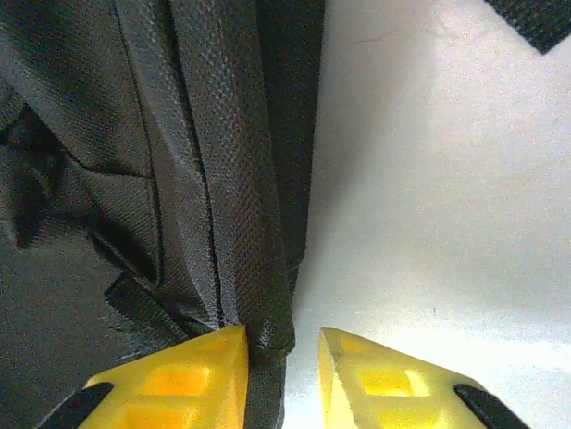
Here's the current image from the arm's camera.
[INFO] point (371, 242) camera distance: 4in.
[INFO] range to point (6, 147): 6in.
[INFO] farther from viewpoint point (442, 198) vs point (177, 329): Point (177, 329).
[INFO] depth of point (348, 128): 4in.
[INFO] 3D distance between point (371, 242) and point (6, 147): 6in.
